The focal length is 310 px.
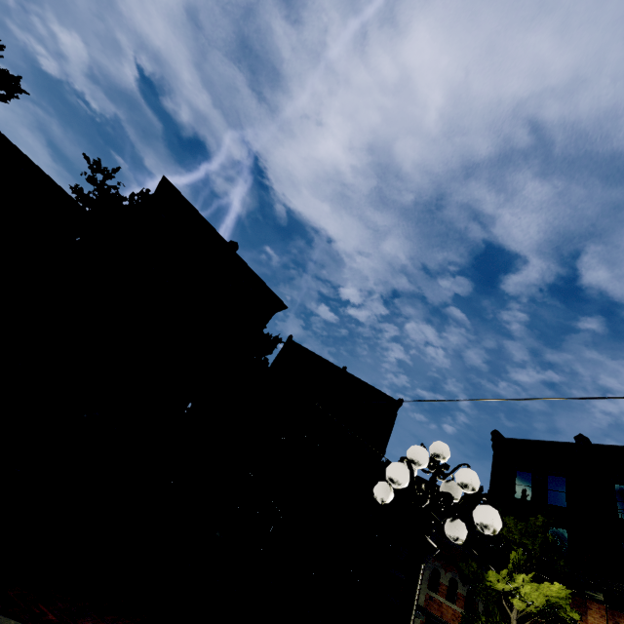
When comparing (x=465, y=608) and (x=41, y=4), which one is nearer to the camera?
(x=465, y=608)

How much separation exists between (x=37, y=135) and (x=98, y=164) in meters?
88.1

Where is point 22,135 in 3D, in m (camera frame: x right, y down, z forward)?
(-64.63, -39.56, 69.75)

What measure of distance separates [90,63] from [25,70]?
13.0 metres

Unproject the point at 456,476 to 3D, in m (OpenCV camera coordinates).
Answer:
(1.59, 1.81, 3.43)

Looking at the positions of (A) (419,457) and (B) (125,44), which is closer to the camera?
(A) (419,457)

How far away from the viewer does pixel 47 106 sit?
7150 cm

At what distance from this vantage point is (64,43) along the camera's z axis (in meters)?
71.1

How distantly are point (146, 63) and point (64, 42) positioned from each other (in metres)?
16.6

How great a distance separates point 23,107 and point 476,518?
343 feet

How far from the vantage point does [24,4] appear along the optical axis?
66.6 meters

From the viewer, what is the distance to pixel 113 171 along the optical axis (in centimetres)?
1198

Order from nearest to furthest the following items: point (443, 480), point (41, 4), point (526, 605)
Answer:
point (443, 480) → point (526, 605) → point (41, 4)

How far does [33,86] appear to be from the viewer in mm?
69688

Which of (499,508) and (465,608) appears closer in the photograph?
(499,508)

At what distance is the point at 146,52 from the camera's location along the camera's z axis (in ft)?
258

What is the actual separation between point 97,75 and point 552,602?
112 meters

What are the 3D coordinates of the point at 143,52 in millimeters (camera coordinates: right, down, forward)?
(-42249, -65272, 78375)

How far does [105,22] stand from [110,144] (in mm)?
26666

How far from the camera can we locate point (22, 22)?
2638 inches

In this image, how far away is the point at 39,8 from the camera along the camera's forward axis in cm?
6794

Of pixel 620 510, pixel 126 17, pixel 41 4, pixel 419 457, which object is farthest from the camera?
pixel 126 17

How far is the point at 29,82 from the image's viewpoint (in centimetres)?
6925
